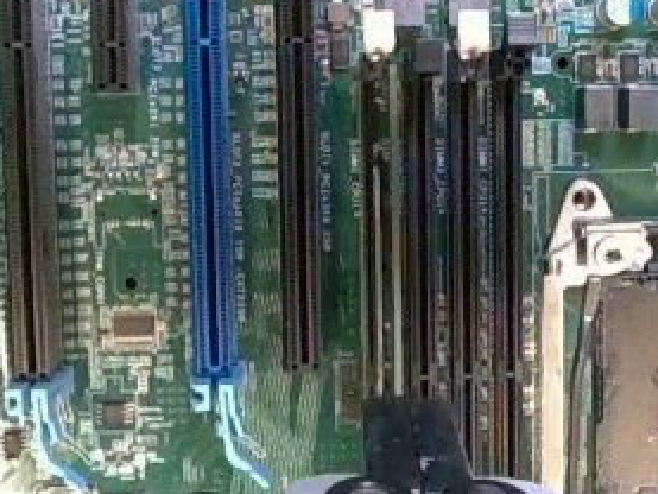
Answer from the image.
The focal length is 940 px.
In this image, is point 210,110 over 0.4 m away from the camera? no
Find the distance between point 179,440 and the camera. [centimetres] 22.8 cm
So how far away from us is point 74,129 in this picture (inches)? 8.5 in
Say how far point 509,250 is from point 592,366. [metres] 0.035 m
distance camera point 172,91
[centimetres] 21.6 cm
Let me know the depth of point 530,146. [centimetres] 22.1 cm
